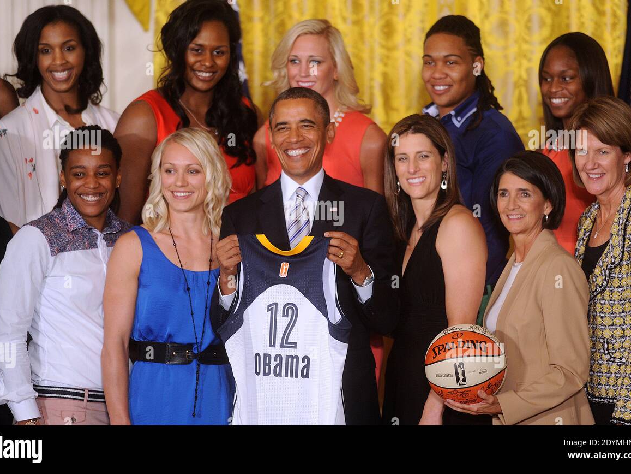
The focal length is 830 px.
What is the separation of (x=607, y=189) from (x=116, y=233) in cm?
240

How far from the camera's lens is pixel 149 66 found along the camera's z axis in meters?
5.66

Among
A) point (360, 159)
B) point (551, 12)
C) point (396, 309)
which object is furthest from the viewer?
point (551, 12)

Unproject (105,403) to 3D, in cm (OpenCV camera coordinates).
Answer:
(-97, 77, 381)

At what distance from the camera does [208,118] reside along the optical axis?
4.66 meters

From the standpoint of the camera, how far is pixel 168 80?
15.1 ft

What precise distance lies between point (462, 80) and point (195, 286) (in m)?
1.99

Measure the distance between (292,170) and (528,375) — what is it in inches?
54.5

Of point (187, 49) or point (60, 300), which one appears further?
point (187, 49)

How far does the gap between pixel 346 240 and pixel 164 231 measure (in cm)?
91

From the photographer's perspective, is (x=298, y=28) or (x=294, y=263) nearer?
(x=294, y=263)

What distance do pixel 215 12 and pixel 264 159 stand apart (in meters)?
0.86

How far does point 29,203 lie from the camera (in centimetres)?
450

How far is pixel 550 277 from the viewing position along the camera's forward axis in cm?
359

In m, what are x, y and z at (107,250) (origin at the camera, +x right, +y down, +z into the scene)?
(-1.00, 0.06, 3.97)

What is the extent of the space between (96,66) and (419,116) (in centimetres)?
194

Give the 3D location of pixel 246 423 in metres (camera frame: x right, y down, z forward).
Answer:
(-0.31, 0.82, 3.64)

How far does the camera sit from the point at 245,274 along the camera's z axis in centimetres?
365

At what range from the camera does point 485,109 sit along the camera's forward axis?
468cm

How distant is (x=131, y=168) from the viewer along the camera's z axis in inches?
176

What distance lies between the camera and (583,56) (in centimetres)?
466

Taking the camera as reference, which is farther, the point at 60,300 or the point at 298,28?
the point at 298,28

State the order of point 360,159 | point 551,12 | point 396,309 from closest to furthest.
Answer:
point 396,309 < point 360,159 < point 551,12
